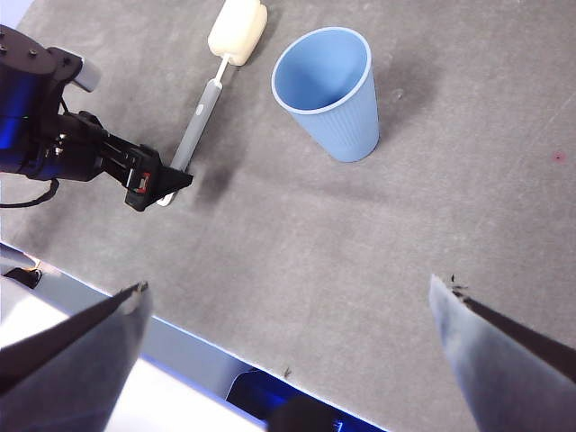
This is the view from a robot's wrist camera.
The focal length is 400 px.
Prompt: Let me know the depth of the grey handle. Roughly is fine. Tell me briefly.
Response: It's about 19 inches away.

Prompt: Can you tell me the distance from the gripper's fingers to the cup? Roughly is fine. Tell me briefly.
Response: 12 inches, roughly.

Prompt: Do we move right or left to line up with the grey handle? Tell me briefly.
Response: Left.

